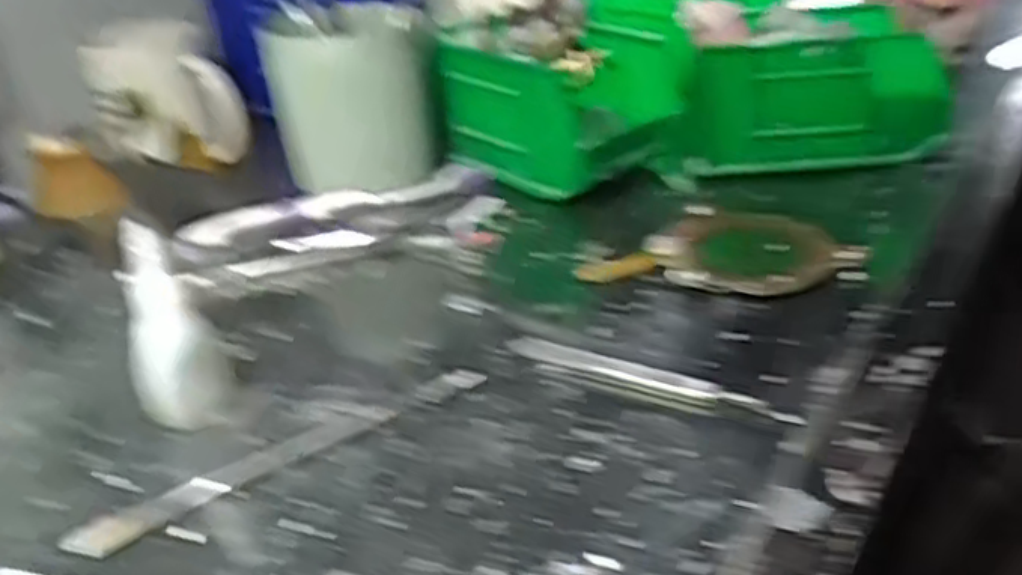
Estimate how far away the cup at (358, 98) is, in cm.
63.9
